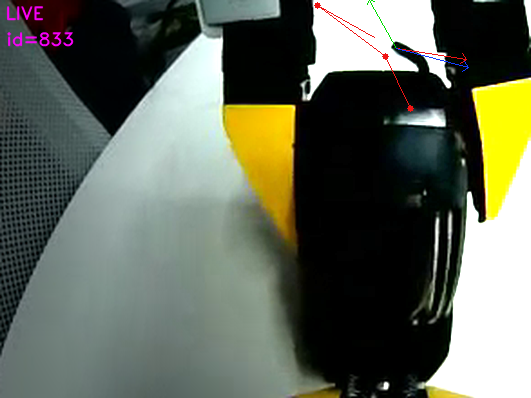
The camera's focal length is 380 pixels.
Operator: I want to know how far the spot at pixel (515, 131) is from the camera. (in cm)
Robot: The depth is 9.1 centimeters.
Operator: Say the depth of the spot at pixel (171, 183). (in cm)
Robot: 22.8 centimeters or so.
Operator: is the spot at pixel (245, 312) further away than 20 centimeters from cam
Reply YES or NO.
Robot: NO
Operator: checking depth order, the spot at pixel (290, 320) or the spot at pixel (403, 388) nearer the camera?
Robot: That would be the spot at pixel (403, 388).
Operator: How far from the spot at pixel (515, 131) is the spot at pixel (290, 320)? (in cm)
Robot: They're about 11.1 centimeters apart.
